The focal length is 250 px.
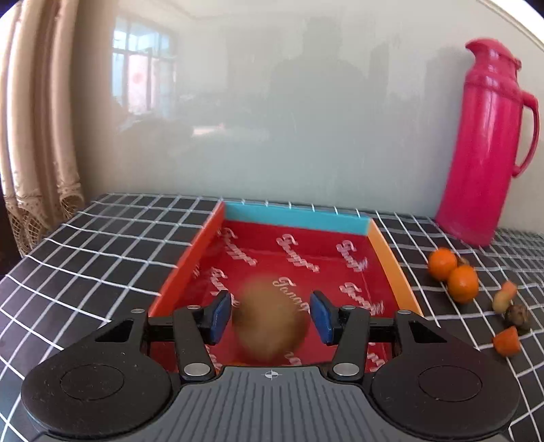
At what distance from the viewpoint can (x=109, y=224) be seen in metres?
0.33

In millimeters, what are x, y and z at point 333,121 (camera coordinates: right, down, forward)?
(107, -198, 407)

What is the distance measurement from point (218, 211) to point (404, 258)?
0.24 meters

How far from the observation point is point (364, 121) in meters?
0.40

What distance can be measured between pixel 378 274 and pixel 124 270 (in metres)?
0.27

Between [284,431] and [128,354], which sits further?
[128,354]

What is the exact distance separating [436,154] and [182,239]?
1.567ft

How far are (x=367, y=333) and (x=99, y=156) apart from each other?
1.991 ft

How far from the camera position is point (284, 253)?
11.62 inches

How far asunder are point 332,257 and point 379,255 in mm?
71

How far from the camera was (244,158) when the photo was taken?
451 mm

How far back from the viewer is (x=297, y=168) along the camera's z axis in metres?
0.45

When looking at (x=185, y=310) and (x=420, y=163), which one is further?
(x=420, y=163)

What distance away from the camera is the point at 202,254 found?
21.8 centimetres

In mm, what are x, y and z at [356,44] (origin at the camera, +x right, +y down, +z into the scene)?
(146, -331, 332)

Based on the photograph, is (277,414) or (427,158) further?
(427,158)

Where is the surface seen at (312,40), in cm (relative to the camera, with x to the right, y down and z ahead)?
(6.9, -33.3, 33.9)

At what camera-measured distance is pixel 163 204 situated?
0.40 m

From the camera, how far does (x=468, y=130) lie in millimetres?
310

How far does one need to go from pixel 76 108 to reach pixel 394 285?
26.71 inches

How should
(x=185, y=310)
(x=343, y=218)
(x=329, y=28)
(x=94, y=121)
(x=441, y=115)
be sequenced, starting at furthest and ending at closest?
1. (x=94, y=121)
2. (x=441, y=115)
3. (x=329, y=28)
4. (x=343, y=218)
5. (x=185, y=310)

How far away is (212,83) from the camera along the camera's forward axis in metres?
0.39

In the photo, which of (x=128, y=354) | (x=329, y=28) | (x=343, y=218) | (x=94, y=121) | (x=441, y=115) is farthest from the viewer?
(x=94, y=121)
